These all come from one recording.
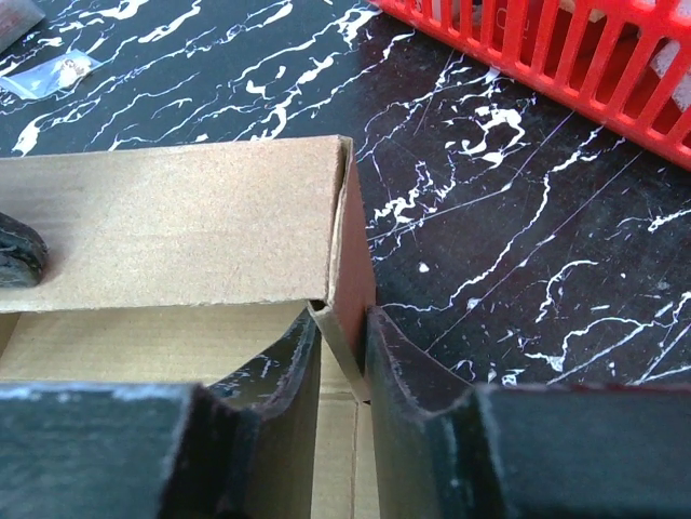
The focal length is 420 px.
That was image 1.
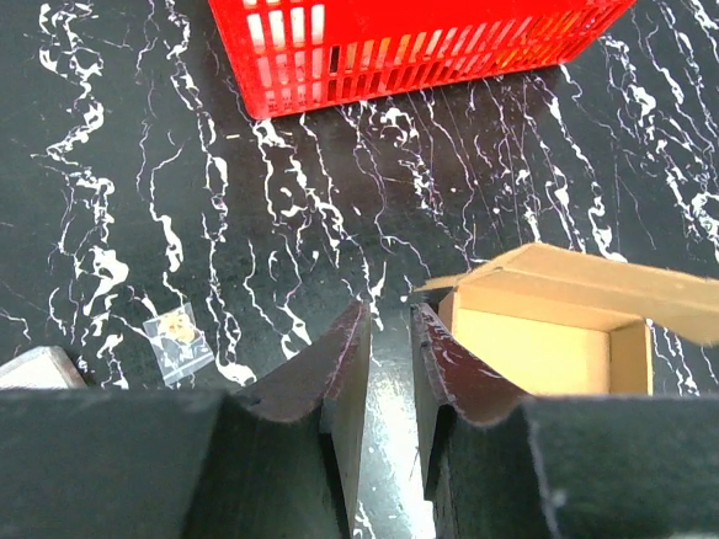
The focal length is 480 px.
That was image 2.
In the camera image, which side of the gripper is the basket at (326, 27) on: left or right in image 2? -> left
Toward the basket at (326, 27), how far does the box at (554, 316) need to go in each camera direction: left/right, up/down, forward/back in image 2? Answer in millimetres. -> left: 197 millimetres, up: 228 millimetres, back: 82 millimetres
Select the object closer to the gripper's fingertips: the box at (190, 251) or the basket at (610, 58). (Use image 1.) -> the box
